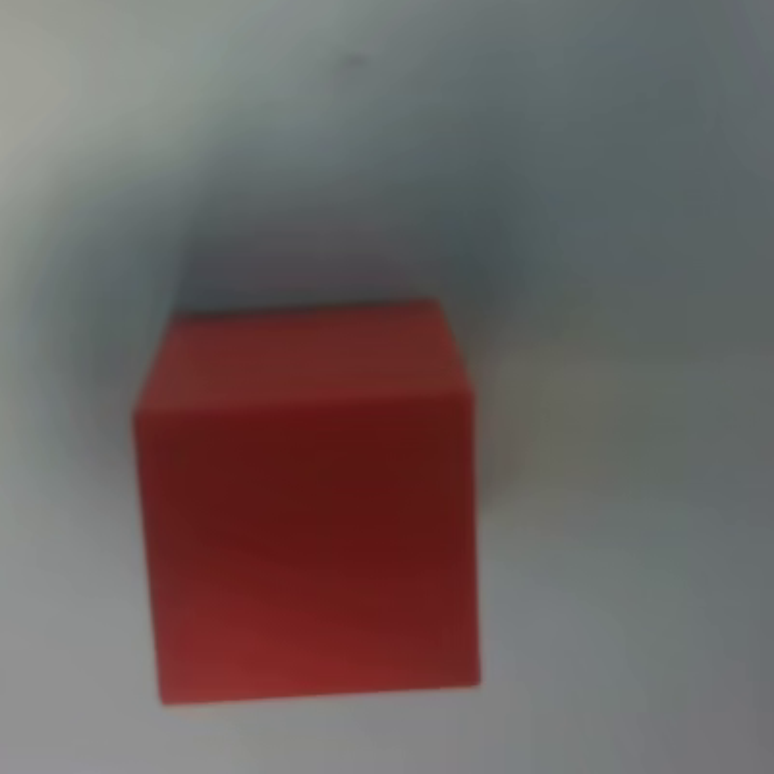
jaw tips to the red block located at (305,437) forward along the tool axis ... 2.0 cm
